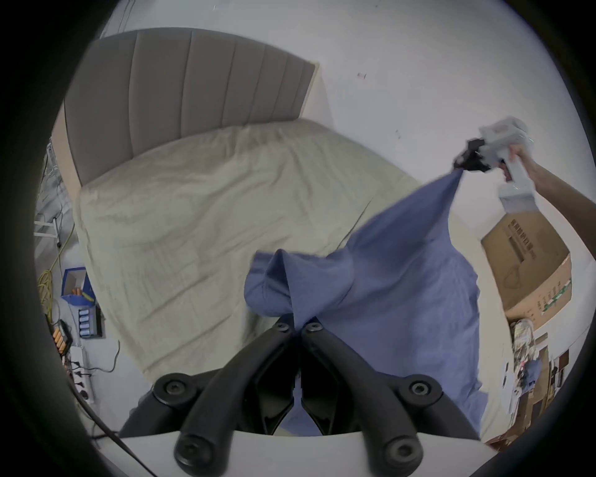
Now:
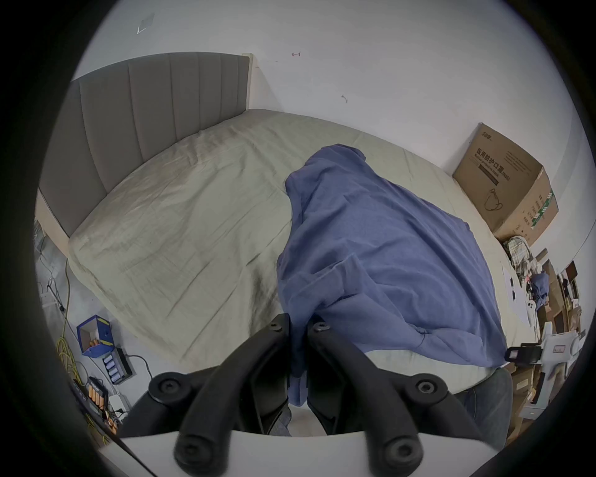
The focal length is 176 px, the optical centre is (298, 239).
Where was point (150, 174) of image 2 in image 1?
[181, 153]
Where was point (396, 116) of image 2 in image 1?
[444, 167]
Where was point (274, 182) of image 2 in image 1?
[307, 204]
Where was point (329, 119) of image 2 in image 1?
[377, 151]
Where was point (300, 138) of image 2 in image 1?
[345, 163]
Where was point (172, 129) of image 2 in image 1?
[219, 114]
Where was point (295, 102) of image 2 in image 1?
[349, 125]
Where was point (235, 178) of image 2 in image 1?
[267, 186]
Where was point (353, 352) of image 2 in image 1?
on the gripper
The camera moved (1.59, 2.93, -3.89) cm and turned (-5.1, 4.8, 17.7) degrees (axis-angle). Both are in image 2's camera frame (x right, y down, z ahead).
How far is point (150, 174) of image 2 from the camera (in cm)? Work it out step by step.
Same point in image 1: (181, 153)
Lens distortion: too large to triangulate
Depth by eye ~ 33.7 cm
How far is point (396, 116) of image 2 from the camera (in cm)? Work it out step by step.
Same point in image 1: (444, 167)
Lens distortion: too large to triangulate
Depth by eye ~ 77.7 cm
